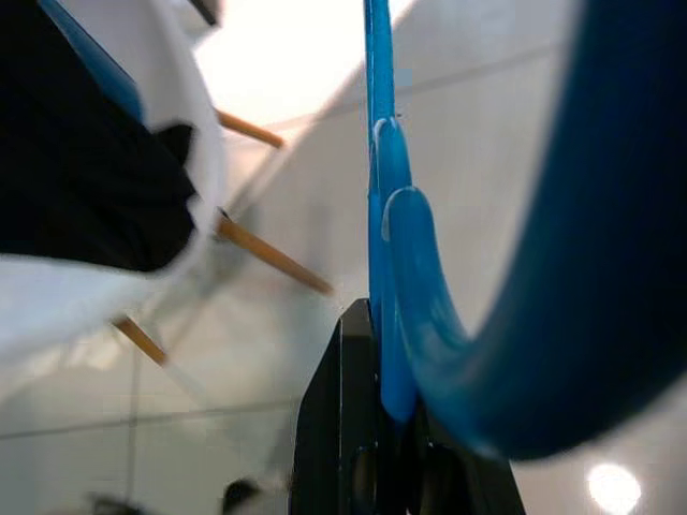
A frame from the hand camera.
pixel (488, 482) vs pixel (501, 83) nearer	pixel (488, 482)
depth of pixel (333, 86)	90.2 cm
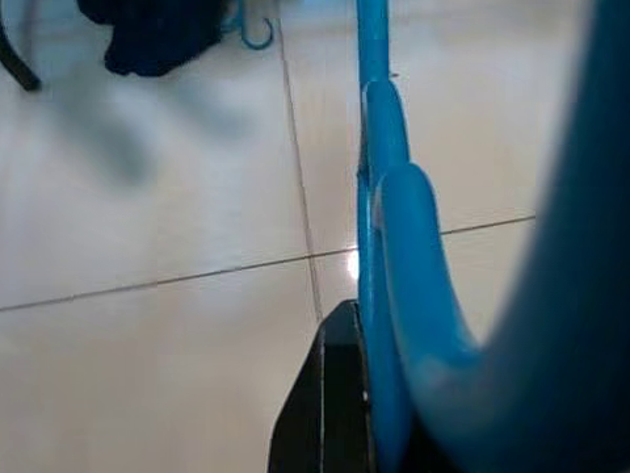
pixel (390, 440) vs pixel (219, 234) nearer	pixel (390, 440)
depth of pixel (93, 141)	89.9 cm
